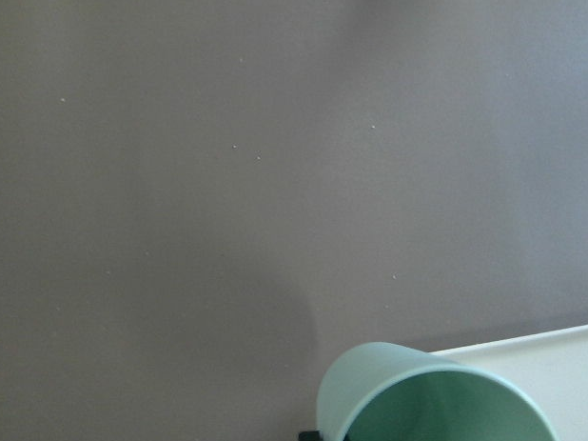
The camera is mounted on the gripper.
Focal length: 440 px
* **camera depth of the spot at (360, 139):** 12 inches
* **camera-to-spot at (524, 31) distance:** 15 inches
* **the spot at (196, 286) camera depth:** 10 inches
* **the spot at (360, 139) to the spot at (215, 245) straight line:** 5 inches
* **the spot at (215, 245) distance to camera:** 11 inches
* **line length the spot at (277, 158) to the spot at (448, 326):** 6 inches
